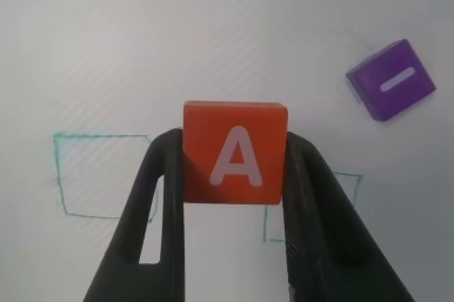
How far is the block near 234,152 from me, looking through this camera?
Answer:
11.3 centimetres
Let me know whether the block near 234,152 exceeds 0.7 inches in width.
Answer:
yes
